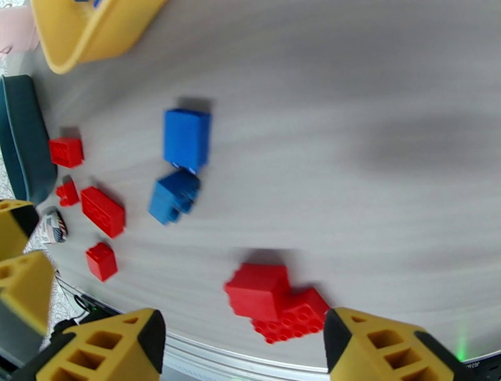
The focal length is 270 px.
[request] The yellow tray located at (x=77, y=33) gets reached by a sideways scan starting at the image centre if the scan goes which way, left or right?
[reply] Left
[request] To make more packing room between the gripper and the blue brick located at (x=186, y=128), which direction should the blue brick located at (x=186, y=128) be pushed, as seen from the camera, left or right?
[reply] Left
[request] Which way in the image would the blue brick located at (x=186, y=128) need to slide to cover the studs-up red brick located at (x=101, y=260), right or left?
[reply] Left
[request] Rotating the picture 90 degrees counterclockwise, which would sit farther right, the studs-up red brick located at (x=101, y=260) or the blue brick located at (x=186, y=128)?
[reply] The studs-up red brick
